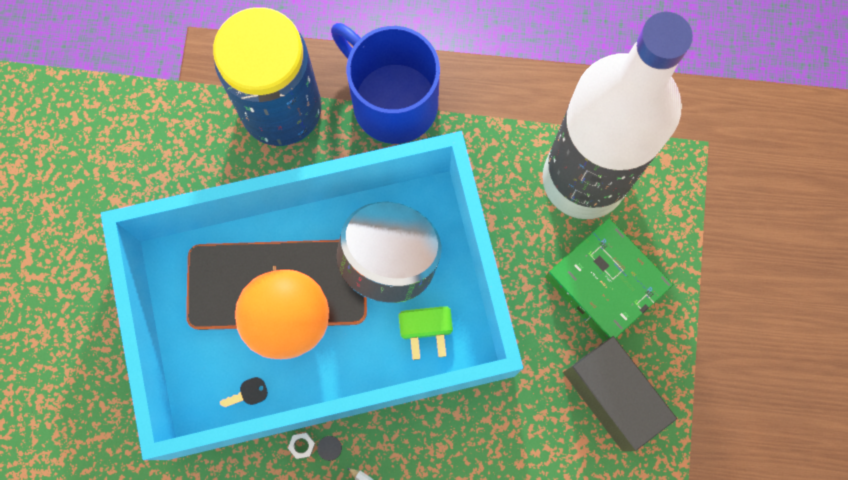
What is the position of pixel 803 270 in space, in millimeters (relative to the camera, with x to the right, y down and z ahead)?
(332, 27, 859)

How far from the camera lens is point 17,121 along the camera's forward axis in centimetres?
88.7

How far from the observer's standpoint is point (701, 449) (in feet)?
2.71

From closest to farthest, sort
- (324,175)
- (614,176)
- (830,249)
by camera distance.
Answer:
1. (614,176)
2. (324,175)
3. (830,249)

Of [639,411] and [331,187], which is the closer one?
[639,411]

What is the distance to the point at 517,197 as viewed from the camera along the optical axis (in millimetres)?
872

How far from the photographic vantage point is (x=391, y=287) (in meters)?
0.79

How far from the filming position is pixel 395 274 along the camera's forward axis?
2.597ft

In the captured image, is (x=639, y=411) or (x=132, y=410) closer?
(x=639, y=411)

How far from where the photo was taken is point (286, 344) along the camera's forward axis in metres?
0.77

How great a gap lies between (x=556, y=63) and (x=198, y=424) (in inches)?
17.77

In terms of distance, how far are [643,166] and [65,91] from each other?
1.715 feet

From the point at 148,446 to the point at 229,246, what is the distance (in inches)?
7.37

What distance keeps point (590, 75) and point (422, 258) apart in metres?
0.21

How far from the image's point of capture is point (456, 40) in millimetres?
1580

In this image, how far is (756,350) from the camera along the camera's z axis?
844 millimetres

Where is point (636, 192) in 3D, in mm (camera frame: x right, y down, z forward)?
(189, -42, 874)
